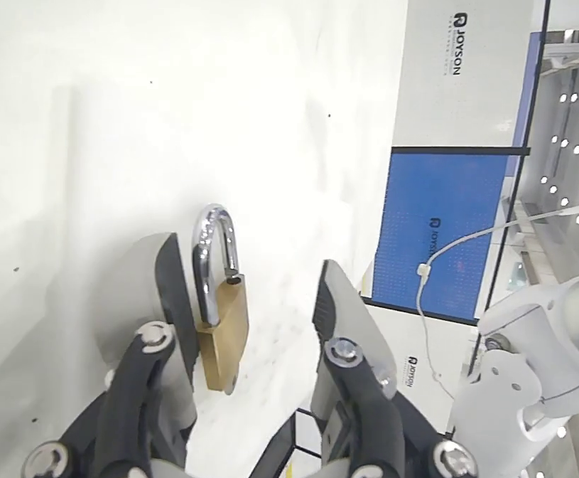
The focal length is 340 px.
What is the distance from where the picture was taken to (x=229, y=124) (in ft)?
0.519

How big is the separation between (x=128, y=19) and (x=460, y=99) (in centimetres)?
307.7

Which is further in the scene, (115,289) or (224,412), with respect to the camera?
(224,412)

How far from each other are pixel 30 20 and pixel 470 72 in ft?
10.172

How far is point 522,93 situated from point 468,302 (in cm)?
172.1

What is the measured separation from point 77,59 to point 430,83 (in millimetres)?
3108

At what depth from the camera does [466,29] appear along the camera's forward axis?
2.537m

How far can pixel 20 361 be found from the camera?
0.271 feet

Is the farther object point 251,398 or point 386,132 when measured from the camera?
point 386,132

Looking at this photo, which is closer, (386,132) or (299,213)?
(299,213)

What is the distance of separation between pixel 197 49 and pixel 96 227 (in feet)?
0.261

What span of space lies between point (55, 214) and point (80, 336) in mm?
38

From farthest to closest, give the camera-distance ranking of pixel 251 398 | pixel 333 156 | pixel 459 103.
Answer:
1. pixel 459 103
2. pixel 333 156
3. pixel 251 398

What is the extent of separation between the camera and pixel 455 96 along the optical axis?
8.910 feet

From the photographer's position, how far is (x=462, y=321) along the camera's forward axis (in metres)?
3.266

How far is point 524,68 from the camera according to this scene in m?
2.462

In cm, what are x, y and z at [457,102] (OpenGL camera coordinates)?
(125.8, 101.9, -272.3)

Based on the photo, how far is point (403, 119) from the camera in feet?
9.636

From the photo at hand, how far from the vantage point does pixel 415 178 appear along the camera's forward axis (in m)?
3.050

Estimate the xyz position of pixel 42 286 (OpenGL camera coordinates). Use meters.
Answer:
(-0.069, -0.013, -0.087)

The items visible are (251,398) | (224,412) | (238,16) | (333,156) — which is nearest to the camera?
(238,16)

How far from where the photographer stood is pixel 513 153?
2.667 meters

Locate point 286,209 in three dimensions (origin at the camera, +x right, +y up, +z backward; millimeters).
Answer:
(-2, 19, -230)
